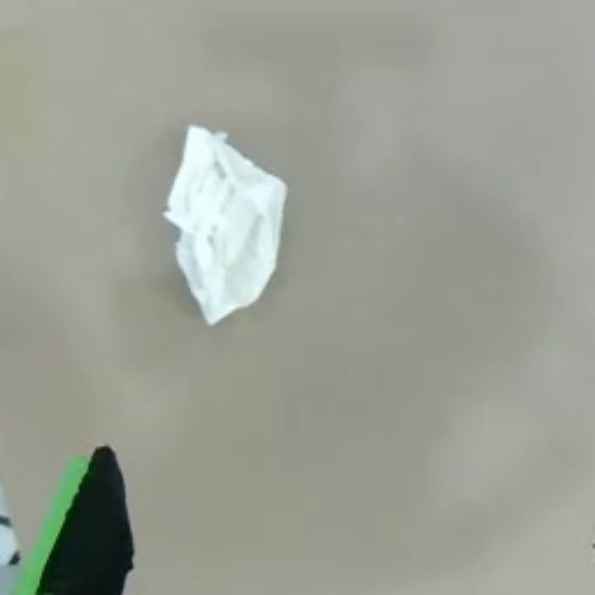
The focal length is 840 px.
<question>I'm curious how wide the paper at pixel (x=224, y=203) is. Measure in cm.</question>
<answer>It measures about 4.0 centimeters.</answer>
<question>So how long's the paper at pixel (x=224, y=203)? Measure in cm.</question>
<answer>6.1 centimeters.</answer>
